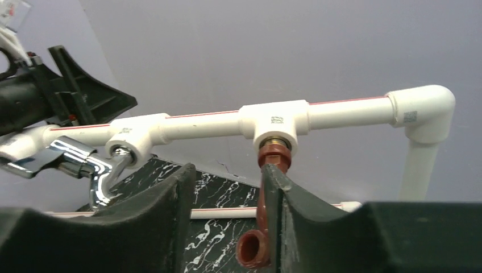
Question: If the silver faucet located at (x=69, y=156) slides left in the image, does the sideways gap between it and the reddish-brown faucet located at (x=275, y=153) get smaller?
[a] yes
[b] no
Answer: [b]

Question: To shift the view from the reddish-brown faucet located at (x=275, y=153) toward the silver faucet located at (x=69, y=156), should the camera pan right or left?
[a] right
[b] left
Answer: [b]

